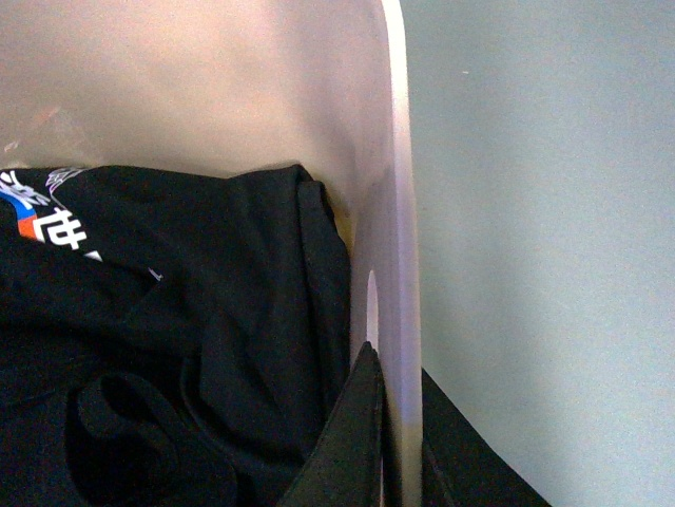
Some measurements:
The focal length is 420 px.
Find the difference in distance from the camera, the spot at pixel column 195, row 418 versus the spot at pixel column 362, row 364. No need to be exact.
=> 130 mm, approximately.
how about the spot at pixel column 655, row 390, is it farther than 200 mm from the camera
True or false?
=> true
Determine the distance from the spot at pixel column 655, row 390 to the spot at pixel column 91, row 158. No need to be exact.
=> Looks like 428 mm.
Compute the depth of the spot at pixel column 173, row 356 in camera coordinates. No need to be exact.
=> 240 mm.
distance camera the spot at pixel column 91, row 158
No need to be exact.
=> Estimated at 252 mm.
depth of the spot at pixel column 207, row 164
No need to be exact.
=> The spot at pixel column 207, row 164 sits about 239 mm away.
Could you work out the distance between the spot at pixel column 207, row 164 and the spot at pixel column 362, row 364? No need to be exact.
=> approx 188 mm
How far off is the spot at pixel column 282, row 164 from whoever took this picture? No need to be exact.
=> 228 mm from the camera.
